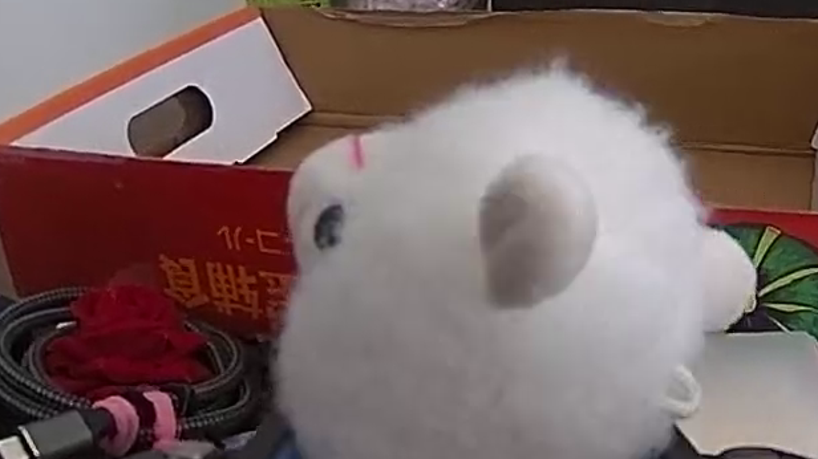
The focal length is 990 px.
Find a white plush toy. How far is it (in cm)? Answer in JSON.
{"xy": [497, 280], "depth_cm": 10.1}
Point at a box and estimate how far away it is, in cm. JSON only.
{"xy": [98, 207], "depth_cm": 34.2}
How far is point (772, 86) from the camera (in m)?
0.477
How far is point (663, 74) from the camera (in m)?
0.494
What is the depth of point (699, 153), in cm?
49.5
